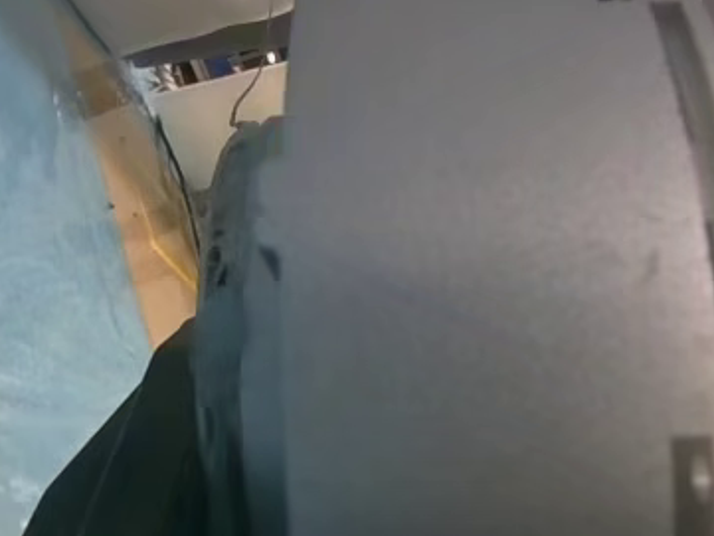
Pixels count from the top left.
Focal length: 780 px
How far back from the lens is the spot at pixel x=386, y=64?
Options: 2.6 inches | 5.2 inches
2.6 inches
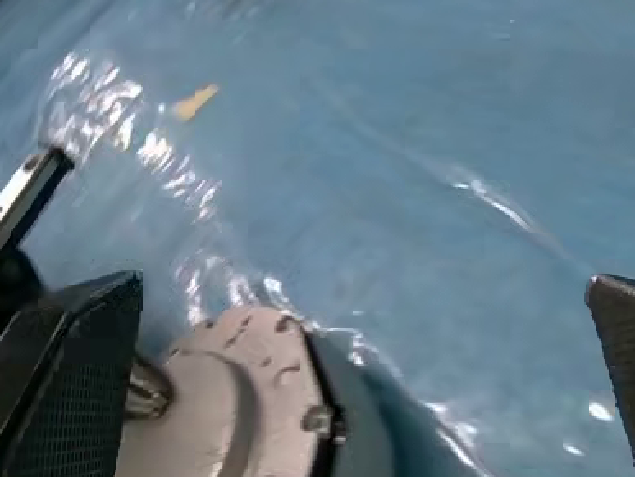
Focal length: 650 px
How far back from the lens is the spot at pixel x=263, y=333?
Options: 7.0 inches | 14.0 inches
7.0 inches
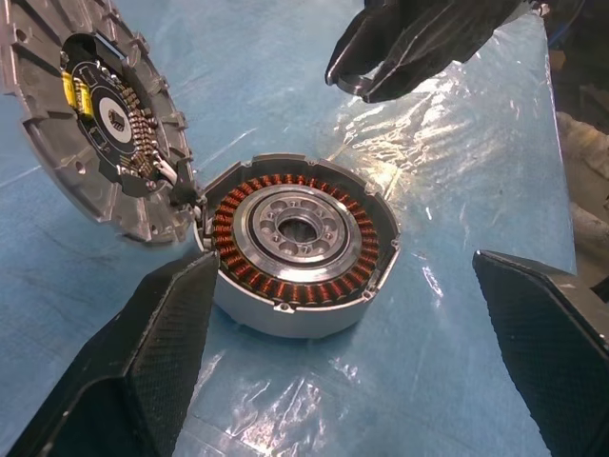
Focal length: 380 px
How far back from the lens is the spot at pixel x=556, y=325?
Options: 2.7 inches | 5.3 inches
2.7 inches
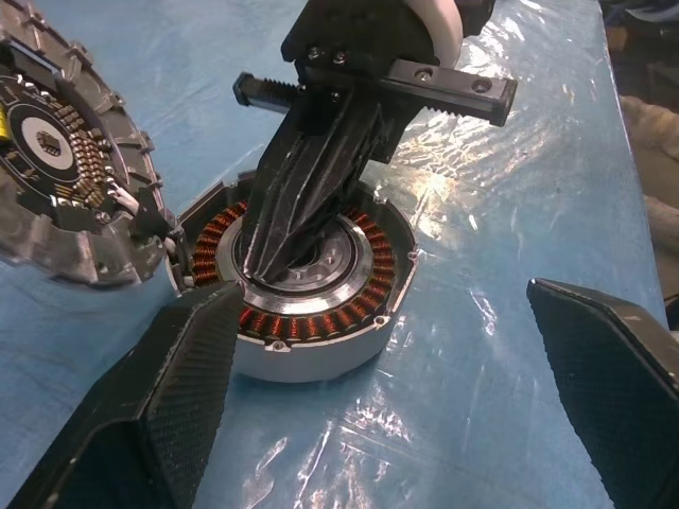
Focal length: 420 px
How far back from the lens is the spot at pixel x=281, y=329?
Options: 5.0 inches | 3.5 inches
5.0 inches
